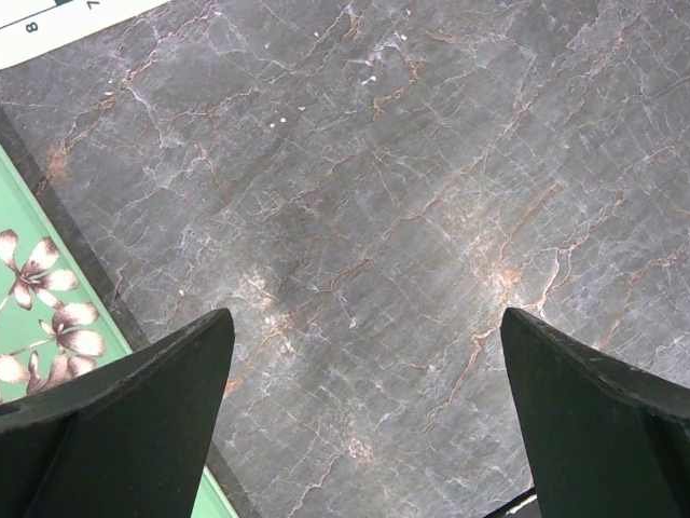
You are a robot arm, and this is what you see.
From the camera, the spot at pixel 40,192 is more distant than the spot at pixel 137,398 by 195 millimetres.
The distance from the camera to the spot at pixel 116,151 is 284 millimetres.
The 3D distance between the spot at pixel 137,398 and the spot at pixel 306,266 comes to 204 millimetres.
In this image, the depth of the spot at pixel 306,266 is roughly 292 millimetres.
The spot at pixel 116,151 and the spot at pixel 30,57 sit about 70 millimetres from each other.
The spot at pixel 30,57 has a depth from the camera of 279 millimetres.
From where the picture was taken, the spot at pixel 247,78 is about 283 millimetres away.
